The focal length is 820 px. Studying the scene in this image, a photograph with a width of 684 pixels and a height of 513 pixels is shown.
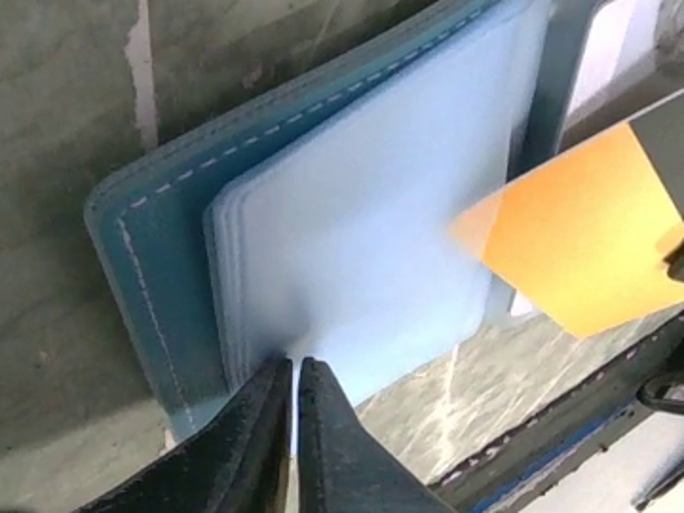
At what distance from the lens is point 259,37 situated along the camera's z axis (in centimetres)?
10.0

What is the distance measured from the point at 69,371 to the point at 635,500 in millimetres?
851

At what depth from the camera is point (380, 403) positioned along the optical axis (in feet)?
0.681

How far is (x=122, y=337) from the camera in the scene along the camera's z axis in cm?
12.2

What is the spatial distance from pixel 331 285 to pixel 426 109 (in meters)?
0.035

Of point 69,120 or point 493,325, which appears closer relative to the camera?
point 69,120

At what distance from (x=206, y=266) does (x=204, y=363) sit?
23 millimetres

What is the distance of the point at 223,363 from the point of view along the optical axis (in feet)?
0.441

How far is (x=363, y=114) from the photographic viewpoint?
0.361 ft

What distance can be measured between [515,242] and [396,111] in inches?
2.13

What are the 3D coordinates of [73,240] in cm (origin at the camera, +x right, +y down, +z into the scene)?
(-3.4, -0.2, 10.3)

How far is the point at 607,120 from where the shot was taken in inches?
5.49

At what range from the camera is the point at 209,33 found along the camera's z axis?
0.095 meters

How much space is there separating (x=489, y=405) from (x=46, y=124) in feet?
0.690

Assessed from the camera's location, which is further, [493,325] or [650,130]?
[493,325]

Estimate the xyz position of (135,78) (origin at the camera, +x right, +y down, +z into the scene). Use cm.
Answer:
(-2.3, -2.0, 9.2)

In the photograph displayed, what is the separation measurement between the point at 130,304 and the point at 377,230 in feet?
0.138

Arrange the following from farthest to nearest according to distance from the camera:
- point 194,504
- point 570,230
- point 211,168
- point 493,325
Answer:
point 493,325
point 570,230
point 211,168
point 194,504

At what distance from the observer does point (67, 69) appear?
3.38 inches

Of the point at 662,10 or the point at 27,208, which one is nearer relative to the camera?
the point at 27,208

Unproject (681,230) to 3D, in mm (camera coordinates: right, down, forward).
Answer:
(68, -5, 167)

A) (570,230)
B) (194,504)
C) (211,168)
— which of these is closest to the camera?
(194,504)

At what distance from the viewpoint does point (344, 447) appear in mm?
98
